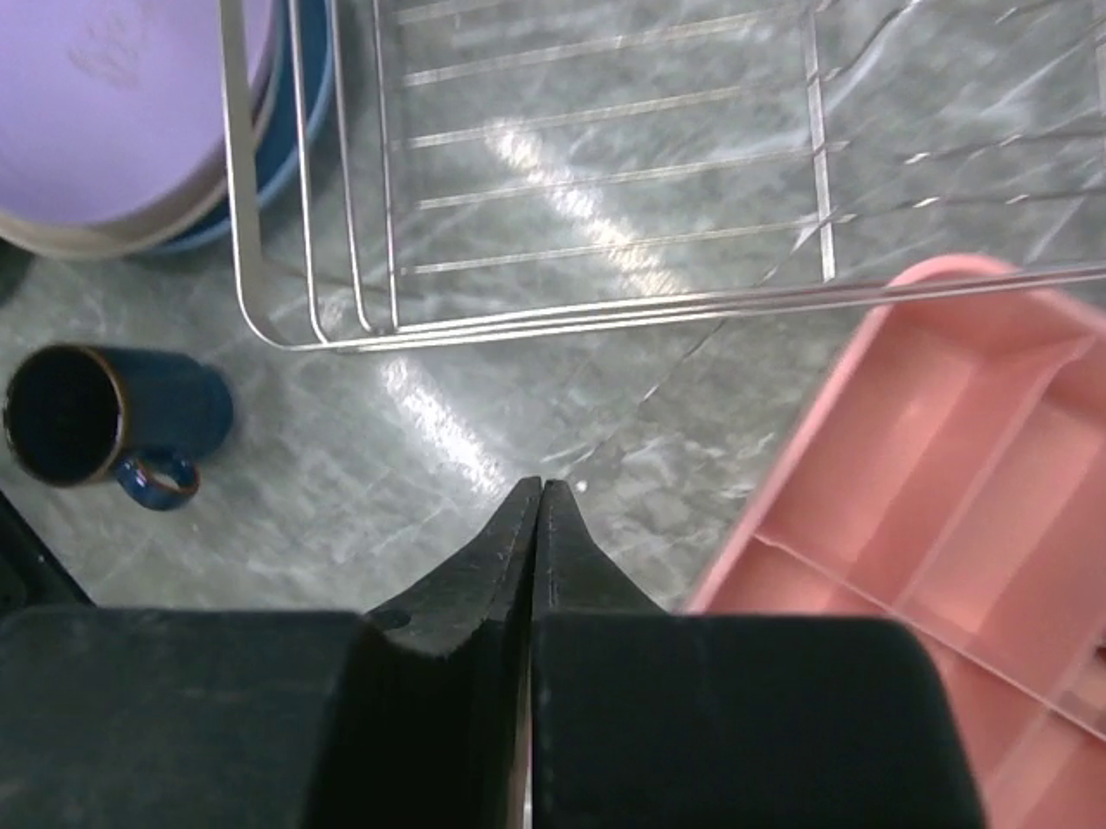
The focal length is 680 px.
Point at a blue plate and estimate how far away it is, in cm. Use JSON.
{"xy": [279, 159], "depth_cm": 32.3}
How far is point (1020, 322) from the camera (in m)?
0.243
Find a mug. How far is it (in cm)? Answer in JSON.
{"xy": [94, 413], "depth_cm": 32.8}
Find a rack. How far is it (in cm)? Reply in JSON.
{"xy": [543, 177], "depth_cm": 33.2}
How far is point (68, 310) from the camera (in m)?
0.386
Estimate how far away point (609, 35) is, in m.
0.324
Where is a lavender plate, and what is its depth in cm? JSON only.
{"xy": [109, 90], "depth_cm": 32.5}
